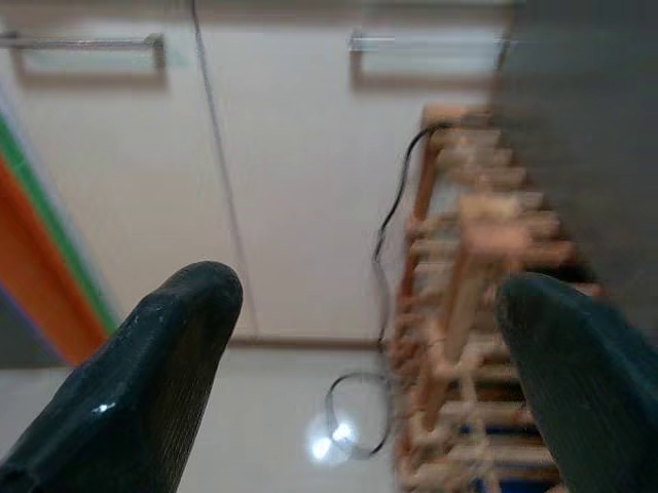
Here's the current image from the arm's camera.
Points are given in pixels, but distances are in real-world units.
[INFO] d(the point at (431, 38), the point at (273, 139)): 23.9 cm.
[INFO] the point at (346, 264) depth (from camera): 74.3 cm.
[INFO] camera distance difference the point at (304, 397) vs the point at (331, 53): 39.3 cm.
[INFO] nearer of the point at (394, 231) and the point at (431, 38): The point at (431, 38).
[INFO] the point at (394, 231) ↔ the point at (346, 264) distance: 11.2 cm.
[INFO] camera proximity the point at (273, 139) vs the point at (241, 48): The point at (241, 48).
